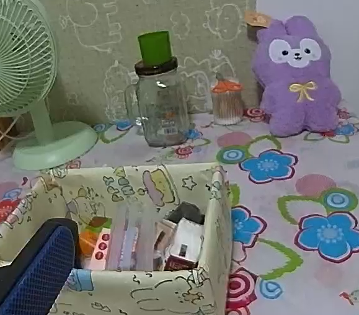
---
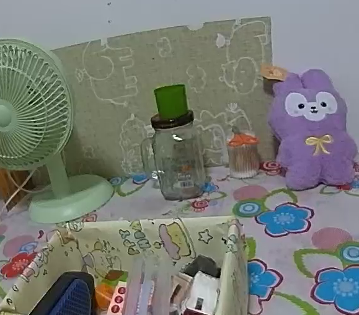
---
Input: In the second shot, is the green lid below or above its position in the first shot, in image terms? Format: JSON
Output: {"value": "below"}
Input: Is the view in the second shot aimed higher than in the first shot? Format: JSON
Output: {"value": "yes"}
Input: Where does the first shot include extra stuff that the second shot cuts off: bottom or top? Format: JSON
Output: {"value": "bottom"}
